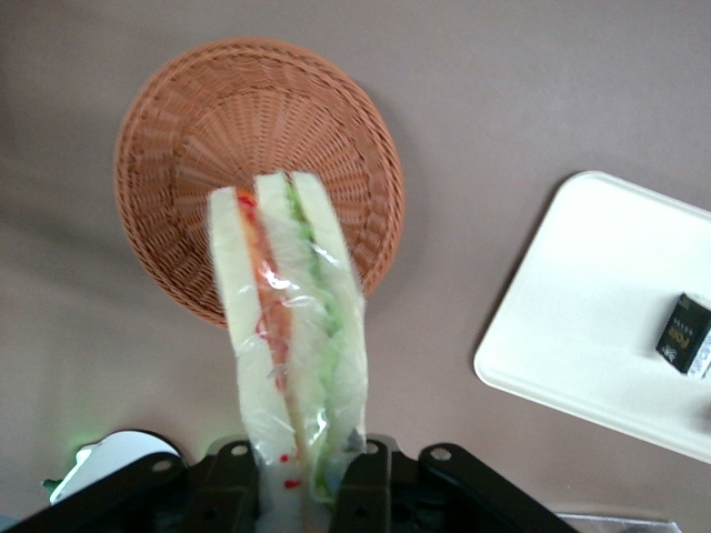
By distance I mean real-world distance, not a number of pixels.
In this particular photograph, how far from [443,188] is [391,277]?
0.115m

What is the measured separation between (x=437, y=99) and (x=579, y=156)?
154mm

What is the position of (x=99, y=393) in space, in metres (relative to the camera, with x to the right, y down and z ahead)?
(-0.359, 0.168, 0.593)

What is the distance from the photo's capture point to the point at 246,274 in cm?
12.0

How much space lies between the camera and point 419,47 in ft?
1.360

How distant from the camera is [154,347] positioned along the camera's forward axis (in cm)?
55.9

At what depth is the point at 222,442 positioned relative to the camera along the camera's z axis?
12.0 cm

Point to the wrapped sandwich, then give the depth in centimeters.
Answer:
[292, 333], 11.8 centimeters

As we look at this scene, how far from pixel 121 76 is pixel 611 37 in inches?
19.20

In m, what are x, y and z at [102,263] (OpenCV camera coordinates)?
(-0.315, -0.011, 0.528)

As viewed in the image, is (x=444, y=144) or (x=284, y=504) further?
(x=444, y=144)

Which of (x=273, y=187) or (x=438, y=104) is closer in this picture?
(x=273, y=187)

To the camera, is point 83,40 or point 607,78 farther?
point 83,40

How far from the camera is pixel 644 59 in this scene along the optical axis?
399 mm

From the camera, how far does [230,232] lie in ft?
0.411

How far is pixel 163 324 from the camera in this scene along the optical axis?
1.795 feet

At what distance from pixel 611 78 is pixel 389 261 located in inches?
10.76

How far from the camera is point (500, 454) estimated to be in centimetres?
55.8
